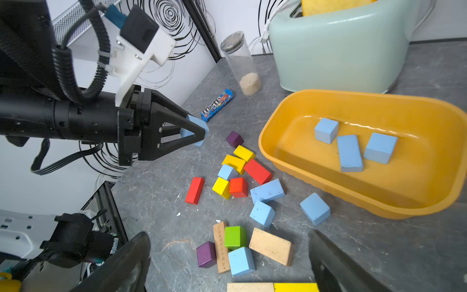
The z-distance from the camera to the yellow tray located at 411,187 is 23 cm.
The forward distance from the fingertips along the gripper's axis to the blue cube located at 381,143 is 16 cm.
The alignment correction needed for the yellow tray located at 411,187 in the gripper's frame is 25 cm to the right and 6 cm down.
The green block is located 21 cm from the end effector's fingertips.
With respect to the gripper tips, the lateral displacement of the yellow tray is 25 cm to the right.
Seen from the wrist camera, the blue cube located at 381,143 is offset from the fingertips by 23 cm to the right.
